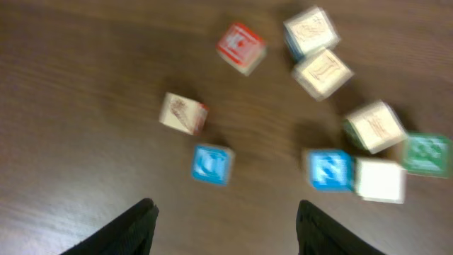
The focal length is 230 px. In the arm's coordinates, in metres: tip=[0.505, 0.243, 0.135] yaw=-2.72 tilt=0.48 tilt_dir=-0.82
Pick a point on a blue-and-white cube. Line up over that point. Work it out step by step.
Blue-and-white cube: at (213, 156)
Where the gripper would land: (248, 164)
Gap right in the picture ≈ -0.029 m
Gap up in the picture ≈ 0.010 m
Picture right, in the arm's axes = (cos(yaw), sin(yaw)) = (cos(-2.72), sin(-2.72)) = (-0.912, -0.409)
Picture up, in the arm's axes = (-sin(yaw), cos(yaw)) = (0.409, -0.912)
Move = gap right × picture right + gap up × picture up = -0.029 × (-0.912, -0.409) + 0.010 × (0.409, -0.912) = (0.031, 0.003) m
Target = tip + move = (0.505, 0.243) + (0.031, 0.003) = (0.536, 0.246) m
Length of the move = √(0.031² + 0.003²) = 0.031 m
Lined up before the move (within 0.02 m)? 0.031 ≥ 0.02, so no
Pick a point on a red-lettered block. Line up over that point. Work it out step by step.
Red-lettered block: at (241, 46)
Where the gripper would land: (248, 164)
Gap right in the picture ≈ -0.003 m
Gap up in the picture ≈ 0.109 m
Picture right, in the arm's axes = (cos(yaw), sin(yaw)) = (cos(-2.72), sin(-2.72)) = (-0.912, -0.409)
Picture up, in the arm's axes = (-sin(yaw), cos(yaw)) = (0.409, -0.912)
Move = gap right × picture right + gap up × picture up = -0.003 × (-0.912, -0.409) + 0.109 × (0.409, -0.912) = (0.047, -0.098) m
Target = tip + move = (0.505, 0.243) + (0.047, -0.098) = (0.552, 0.145) m
Length of the move = √(0.047² + (-0.098)²) = 0.109 m
Lined up before the move (within 0.02 m)? 0.109 ≥ 0.02, so no
